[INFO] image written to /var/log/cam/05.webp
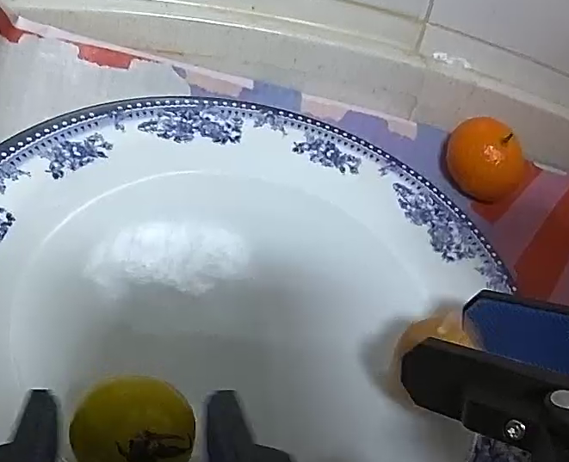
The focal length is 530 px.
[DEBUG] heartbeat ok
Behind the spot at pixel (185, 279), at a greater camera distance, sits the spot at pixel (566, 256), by 8 cm.
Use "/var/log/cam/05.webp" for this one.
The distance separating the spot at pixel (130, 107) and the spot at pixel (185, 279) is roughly 9 cm.
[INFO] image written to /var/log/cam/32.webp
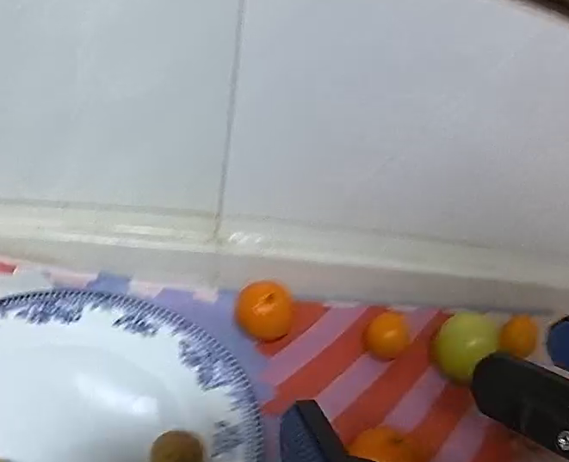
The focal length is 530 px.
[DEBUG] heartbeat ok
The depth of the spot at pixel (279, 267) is 38 cm.
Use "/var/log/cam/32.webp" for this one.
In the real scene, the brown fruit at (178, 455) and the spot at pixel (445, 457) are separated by 17 cm, point to point.
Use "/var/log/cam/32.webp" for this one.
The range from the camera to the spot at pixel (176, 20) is 30 cm.
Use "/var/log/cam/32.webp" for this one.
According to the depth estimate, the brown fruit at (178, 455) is 24 cm from the camera.
